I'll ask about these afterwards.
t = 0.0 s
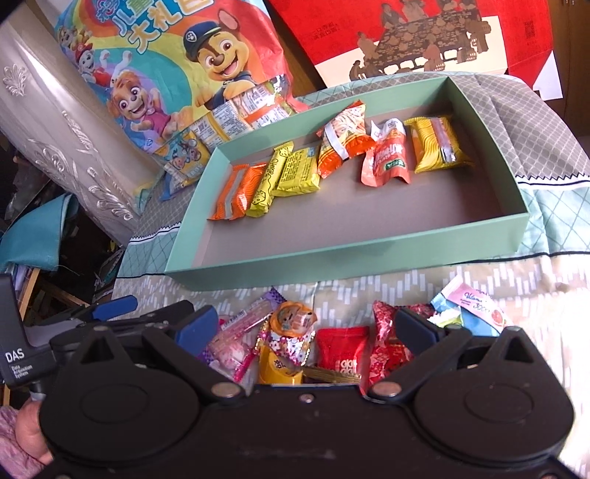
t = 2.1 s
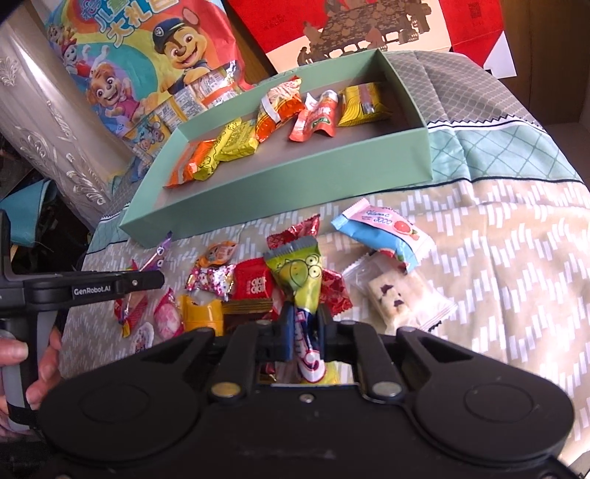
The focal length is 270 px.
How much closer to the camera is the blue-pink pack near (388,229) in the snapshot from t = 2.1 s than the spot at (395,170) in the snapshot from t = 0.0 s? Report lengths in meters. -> 0.090
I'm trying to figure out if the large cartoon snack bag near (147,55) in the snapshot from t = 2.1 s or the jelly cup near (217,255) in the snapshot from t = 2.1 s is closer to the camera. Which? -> jelly cup
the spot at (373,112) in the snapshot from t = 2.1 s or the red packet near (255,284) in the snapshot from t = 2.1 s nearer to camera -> red packet near (255,284) in the snapshot from t = 2.1 s
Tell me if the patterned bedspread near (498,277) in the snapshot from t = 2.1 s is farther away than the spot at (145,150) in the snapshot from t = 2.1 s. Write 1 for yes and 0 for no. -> 0
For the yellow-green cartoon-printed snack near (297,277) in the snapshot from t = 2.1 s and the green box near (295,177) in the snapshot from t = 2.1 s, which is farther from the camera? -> green box
